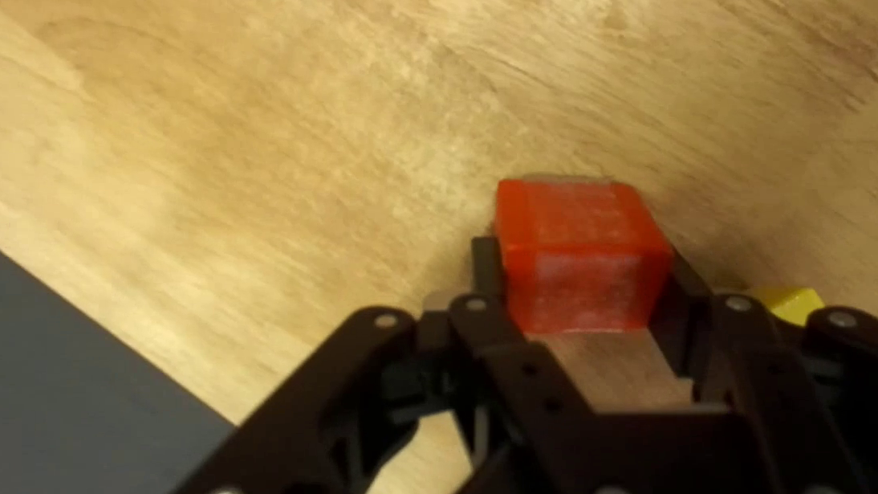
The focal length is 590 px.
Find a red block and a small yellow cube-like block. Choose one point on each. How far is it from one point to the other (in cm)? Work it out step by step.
Red block: pixel (583, 243), depth ≈ 14.7 cm
Small yellow cube-like block: pixel (790, 302), depth ≈ 15.9 cm
Difference across the image ≈ 6.0 cm
Depth difference = 15.9 - 14.7 = 1.2 cm
Straight-line distance = √(difference across the image² + depth difference²) = √(6.0² + 1.2²) = 6.1 cm
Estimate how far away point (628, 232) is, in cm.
15.2
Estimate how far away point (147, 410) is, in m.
0.217
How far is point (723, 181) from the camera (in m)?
0.174
